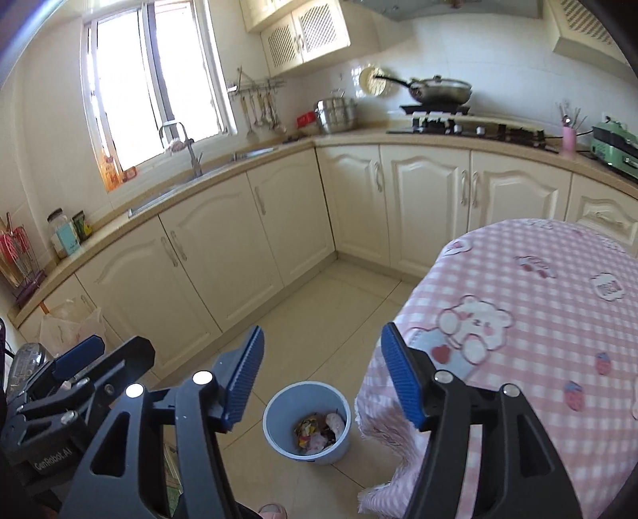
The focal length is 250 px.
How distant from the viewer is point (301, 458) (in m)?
0.48

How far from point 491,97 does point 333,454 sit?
5.608 ft

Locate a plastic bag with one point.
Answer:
(71, 323)

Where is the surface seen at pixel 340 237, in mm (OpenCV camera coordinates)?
(118, -183, 1513)

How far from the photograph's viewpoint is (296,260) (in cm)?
139.2

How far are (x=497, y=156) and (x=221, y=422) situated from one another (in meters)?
0.97

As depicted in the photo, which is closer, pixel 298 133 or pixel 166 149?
pixel 166 149

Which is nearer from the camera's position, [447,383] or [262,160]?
[447,383]

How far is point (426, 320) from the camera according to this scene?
234 mm

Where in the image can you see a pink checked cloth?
(538, 319)

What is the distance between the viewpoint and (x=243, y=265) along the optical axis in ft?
3.76

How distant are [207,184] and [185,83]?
108.5 cm

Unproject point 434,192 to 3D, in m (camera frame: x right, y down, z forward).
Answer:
(0.467, -0.312, 0.915)

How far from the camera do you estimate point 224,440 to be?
758mm

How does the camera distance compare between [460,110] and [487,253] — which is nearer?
[487,253]

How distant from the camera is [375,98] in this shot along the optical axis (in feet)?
4.38

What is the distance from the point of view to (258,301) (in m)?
1.28

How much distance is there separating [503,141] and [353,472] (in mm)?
1283

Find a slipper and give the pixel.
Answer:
[273, 510]

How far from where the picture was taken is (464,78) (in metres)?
0.88
